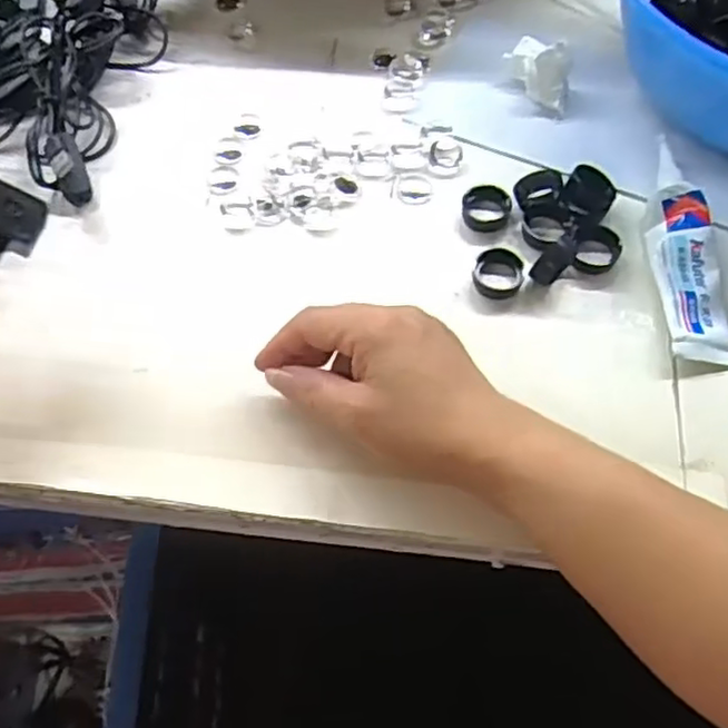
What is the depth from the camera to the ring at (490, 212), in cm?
43.3
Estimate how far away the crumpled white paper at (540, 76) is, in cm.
47.1
